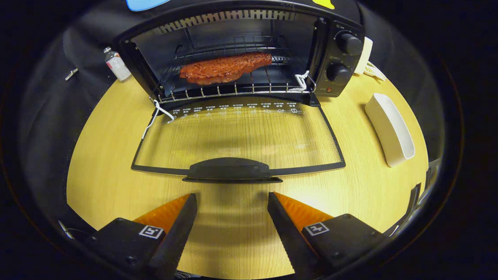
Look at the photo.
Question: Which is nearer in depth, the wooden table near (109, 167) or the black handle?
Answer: black handle

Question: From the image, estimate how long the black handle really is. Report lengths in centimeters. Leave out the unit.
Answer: 10.9

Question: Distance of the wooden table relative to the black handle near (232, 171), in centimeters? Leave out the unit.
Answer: 28.2

